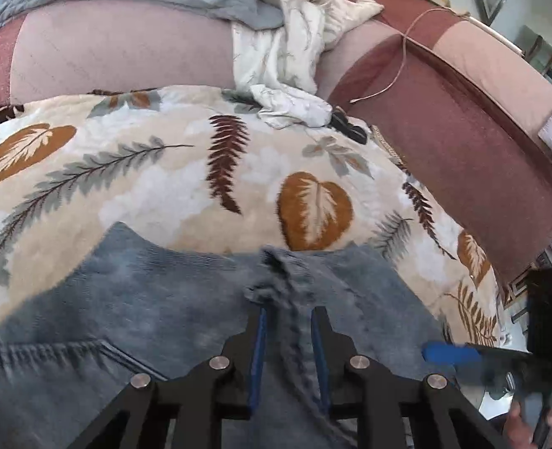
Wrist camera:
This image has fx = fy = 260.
**Question:** Hey, which is nearer the camera, the point at <224, 183> or the point at <284, 382>?
**Answer:** The point at <284, 382> is nearer.

**Question:** Judging from the image, how far is the point at <135, 286> from the point at <429, 62> (centimeters)? Roughly is fine.
**Answer:** 83 centimetres or so.

**Question:** What depth would a depth sensor at the camera report for the point at <191, 271> (centimeters)? Roughly is fine.
**Answer:** About 15 centimetres from the camera.

**Question:** The point at <191, 271> and the point at <132, 168>: distance (centimeters)? Roughly is fine.
**Answer:** My estimate is 16 centimetres.

**Question:** Quick sanity check: the point at <429, 62> more than 100 centimetres out from the camera? Answer yes or no.
**Answer:** no

